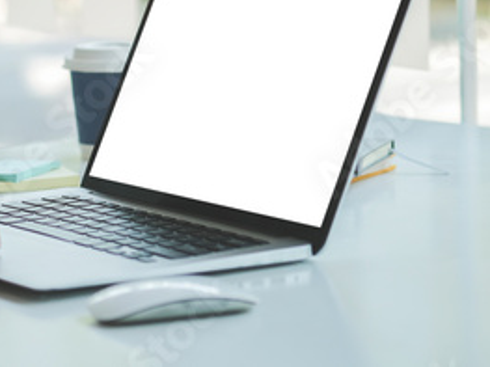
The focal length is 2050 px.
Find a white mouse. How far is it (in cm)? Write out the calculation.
Pixel: (166, 300)
Endpoints: (88, 304), (256, 299)
Span in the image = sqrt((256 - 88)^2 + (304 - 299)^2) = 168 px
True span ≈ 10.8 cm
Distance from the camera = focal length * true span / span in the image = 2050 * 10.8 / 168 = 131.8 cm
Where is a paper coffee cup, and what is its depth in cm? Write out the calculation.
Pixel: (94, 86)
Endpoints: (82, 157), (103, 43)
Span in the image = sqrt((103 - 82)^2 + (157 - 43)^2) = 116 px
True span ≈ 10.4 cm
Distance from the camera = focal length * true span / span in the image = 2050 * 10.4 / 116 = 183.8 cm
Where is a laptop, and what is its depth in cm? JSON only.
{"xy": [220, 120], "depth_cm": 157.5}
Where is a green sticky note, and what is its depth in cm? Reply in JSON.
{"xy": [12, 170], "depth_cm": 170.9}
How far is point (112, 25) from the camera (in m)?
2.463
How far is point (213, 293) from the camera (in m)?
1.327
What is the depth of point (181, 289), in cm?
131.7
